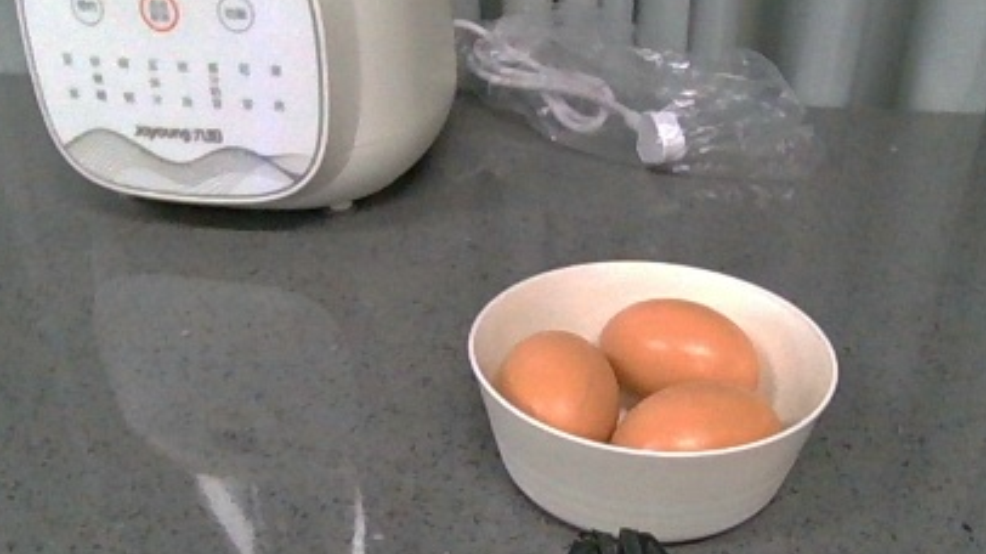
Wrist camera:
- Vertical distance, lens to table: 209mm
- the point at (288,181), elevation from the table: 36mm
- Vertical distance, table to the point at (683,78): 54mm
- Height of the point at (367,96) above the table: 71mm
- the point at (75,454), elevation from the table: 0mm
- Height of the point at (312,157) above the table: 49mm
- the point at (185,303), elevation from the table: 0mm
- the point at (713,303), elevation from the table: 41mm
